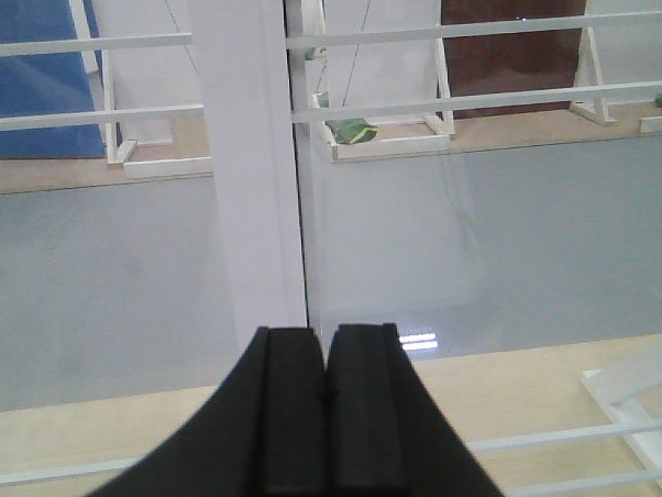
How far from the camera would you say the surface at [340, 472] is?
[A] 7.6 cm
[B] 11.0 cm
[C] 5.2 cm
A
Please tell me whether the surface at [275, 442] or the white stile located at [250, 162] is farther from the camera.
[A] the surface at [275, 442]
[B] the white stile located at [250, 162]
B
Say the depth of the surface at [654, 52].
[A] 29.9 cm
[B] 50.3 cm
B
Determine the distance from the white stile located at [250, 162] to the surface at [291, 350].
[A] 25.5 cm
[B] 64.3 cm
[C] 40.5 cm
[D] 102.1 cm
C
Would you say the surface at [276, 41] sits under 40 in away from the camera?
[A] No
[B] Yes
B
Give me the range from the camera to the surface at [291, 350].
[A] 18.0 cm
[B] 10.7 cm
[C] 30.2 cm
B
